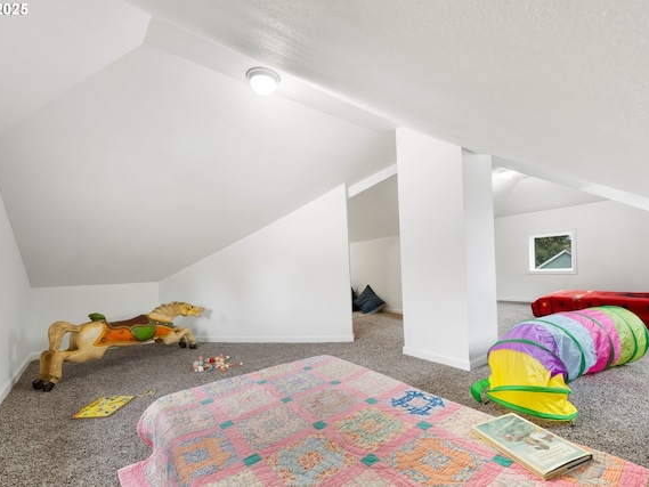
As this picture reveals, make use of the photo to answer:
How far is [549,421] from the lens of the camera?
1775 millimetres

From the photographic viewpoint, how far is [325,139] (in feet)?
10.5

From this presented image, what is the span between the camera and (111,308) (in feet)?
14.5

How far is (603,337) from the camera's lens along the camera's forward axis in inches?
84.1

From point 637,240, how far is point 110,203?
6812 millimetres

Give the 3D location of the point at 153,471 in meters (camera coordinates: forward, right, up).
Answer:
(1.45, -0.76, -1.02)

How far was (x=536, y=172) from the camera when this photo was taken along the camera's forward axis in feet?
10.9

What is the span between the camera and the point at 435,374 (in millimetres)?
2600

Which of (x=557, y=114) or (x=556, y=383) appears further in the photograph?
(x=556, y=383)

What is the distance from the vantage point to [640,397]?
77.1 inches

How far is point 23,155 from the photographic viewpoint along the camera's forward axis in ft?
7.92

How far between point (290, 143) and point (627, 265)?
5361mm

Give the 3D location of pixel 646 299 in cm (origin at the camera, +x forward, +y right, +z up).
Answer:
(365, 398, -69)

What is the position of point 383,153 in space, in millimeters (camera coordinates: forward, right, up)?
(3749, 727, 1090)

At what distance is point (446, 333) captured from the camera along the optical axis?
9.18ft

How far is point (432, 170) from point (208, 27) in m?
2.20

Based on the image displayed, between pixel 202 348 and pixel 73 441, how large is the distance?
6.68 feet

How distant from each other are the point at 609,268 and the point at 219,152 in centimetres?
592

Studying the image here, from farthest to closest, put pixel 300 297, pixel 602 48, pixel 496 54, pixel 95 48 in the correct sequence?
pixel 300 297 → pixel 95 48 → pixel 496 54 → pixel 602 48

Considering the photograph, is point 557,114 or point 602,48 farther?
point 557,114

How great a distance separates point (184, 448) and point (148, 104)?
7.30 ft

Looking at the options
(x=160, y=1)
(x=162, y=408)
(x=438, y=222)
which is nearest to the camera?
(x=160, y=1)

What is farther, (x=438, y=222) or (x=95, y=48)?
(x=438, y=222)
